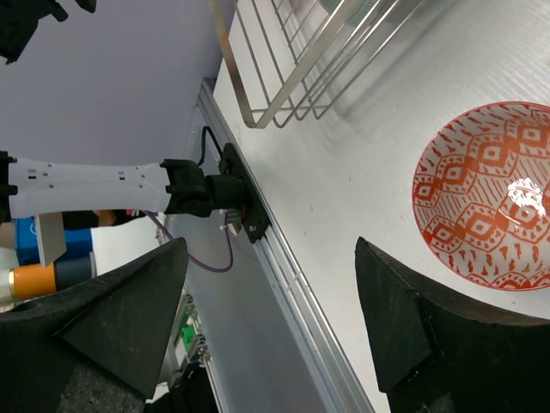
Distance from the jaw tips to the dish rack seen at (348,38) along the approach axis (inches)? 11.9 in
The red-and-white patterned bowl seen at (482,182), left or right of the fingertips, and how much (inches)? right: 6.0 in
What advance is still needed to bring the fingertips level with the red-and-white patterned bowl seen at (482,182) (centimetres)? 9.1 cm
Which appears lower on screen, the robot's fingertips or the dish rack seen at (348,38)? the robot's fingertips
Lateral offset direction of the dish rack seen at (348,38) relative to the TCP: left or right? right
